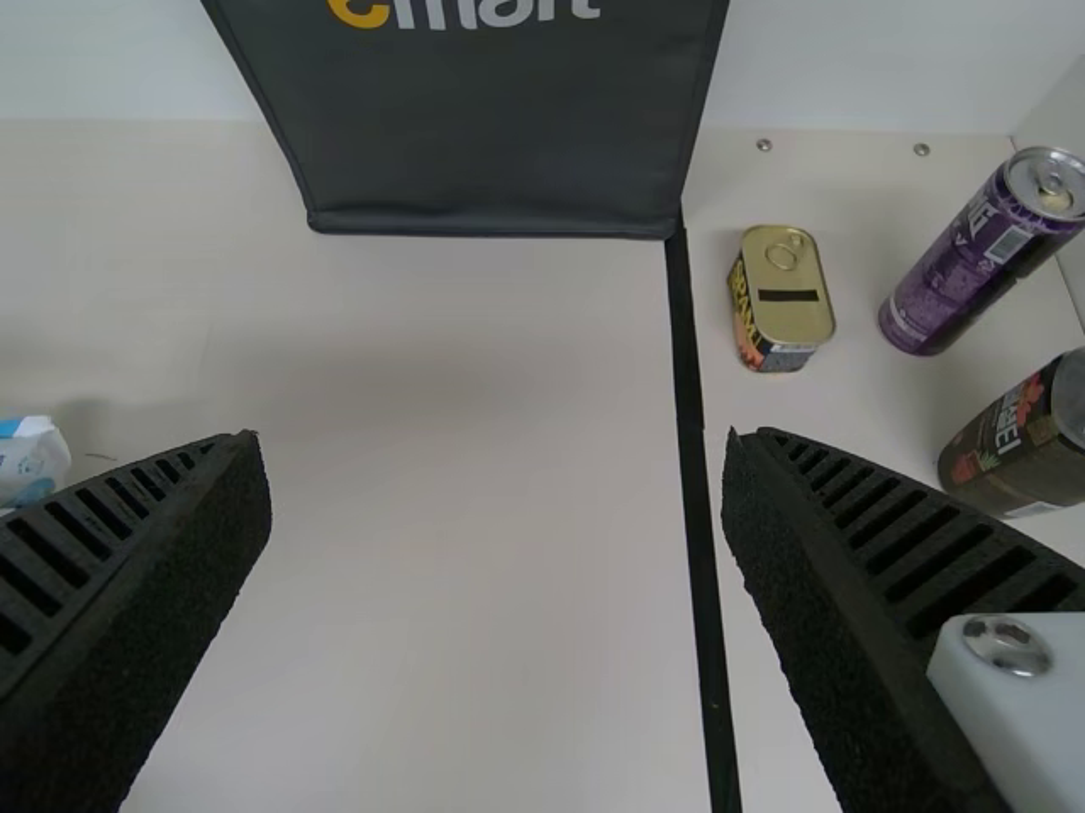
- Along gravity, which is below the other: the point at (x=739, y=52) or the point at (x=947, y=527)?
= point at (x=739, y=52)
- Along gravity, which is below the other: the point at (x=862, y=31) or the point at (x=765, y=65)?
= point at (x=765, y=65)
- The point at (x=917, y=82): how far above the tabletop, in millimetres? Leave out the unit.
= 51
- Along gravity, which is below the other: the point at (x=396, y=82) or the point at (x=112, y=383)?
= point at (x=112, y=383)
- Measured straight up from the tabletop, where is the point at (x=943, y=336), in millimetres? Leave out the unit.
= 31
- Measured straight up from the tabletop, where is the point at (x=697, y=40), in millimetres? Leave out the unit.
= 174
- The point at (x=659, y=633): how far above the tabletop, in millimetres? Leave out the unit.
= 0
